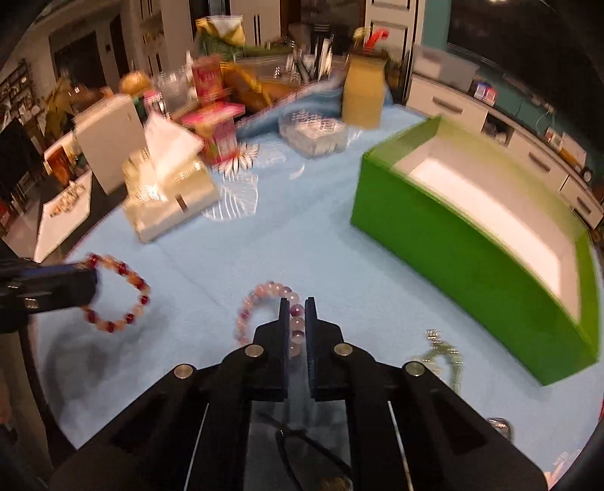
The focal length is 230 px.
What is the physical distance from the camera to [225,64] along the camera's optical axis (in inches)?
11.26

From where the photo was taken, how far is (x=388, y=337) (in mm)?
143

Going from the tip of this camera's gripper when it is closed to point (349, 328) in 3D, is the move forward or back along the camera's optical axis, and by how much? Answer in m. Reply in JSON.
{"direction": "forward", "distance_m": 0.020}

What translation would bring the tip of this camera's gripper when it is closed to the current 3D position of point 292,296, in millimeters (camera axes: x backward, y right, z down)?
(-29, -6, -1)

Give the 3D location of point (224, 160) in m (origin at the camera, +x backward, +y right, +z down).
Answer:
(-0.266, -0.093, -0.106)

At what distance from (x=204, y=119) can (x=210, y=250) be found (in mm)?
162

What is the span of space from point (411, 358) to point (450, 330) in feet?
0.138

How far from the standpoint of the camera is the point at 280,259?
0.601 ft

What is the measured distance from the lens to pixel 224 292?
166 mm

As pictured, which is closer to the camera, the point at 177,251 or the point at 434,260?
the point at 434,260

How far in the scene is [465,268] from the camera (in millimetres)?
130

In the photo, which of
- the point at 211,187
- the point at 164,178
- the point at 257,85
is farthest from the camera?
the point at 257,85

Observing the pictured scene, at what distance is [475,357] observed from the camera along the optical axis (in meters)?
0.125

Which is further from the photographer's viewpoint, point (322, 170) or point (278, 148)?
point (278, 148)

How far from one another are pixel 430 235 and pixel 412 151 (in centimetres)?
12.6

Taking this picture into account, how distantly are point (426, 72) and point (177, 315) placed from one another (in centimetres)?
185.2

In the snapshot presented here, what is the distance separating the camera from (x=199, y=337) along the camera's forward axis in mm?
144

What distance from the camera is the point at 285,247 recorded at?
19.0 cm

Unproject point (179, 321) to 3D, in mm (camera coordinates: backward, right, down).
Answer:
(-150, -89, 57)

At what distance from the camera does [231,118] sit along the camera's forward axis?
240mm

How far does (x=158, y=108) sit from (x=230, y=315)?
52.2 cm

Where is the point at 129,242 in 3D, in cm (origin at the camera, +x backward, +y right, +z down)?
(-19.5, -17.6, -0.3)

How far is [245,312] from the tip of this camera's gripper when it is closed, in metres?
0.049

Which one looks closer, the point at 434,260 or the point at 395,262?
the point at 434,260

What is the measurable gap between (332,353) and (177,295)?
0.457ft

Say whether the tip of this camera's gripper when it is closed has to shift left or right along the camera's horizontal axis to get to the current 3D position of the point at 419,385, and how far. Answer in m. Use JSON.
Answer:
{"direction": "right", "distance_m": 0.036}

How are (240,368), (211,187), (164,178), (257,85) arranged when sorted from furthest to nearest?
(257,85) → (211,187) → (164,178) → (240,368)
